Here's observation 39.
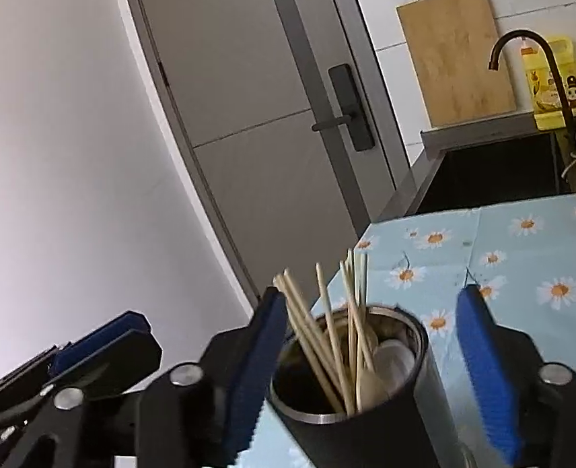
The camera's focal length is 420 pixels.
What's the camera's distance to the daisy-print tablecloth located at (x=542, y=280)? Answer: about 17.4 inches
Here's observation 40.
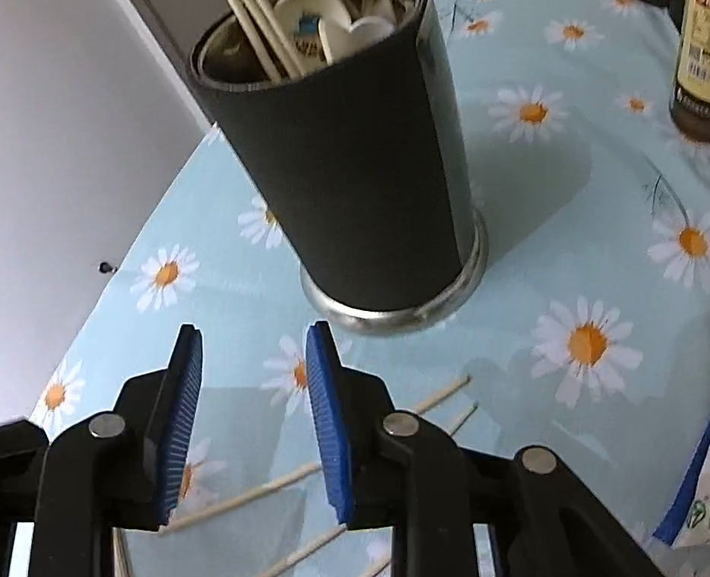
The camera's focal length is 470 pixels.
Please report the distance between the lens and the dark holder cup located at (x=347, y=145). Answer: about 6.3 inches
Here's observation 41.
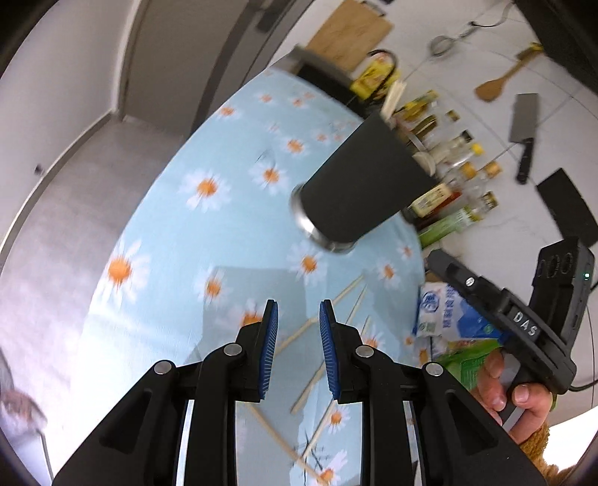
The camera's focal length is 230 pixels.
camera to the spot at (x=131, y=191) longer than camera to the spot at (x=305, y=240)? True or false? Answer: true
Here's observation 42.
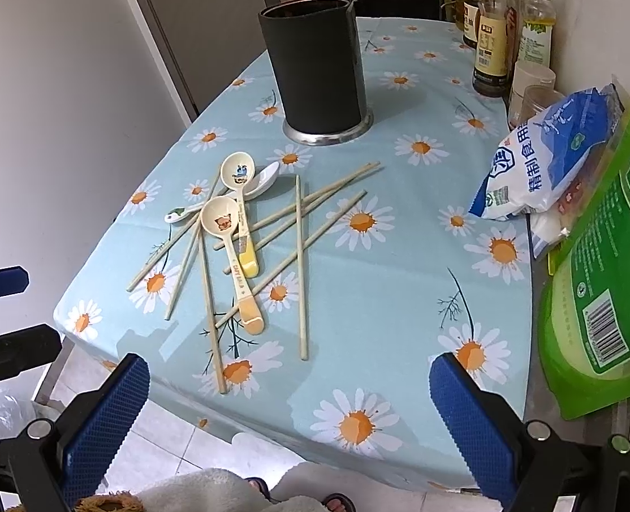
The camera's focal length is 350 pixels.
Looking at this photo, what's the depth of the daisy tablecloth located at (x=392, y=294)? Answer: about 10.8 inches
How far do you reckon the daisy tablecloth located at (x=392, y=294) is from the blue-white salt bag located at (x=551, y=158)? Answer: about 7.6 inches
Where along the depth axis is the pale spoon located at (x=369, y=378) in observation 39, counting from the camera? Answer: about 8.9 inches
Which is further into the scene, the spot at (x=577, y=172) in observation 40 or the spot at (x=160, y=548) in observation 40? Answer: the spot at (x=577, y=172) in observation 40
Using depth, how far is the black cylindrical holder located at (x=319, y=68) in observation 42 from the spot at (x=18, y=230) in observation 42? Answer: about 53.3 inches
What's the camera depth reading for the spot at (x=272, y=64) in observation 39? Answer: about 51.2 inches
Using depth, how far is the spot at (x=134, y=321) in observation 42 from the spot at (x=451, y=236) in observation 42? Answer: about 12.1 inches
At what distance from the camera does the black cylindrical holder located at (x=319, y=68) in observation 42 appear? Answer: about 13.2 inches
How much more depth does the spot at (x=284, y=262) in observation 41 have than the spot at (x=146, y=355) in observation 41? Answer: about 4.5 inches
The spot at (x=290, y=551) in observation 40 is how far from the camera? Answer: about 8.2 inches
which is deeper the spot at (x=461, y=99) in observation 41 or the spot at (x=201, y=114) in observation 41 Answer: the spot at (x=201, y=114) in observation 41
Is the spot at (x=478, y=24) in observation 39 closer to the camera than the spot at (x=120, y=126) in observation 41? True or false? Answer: true
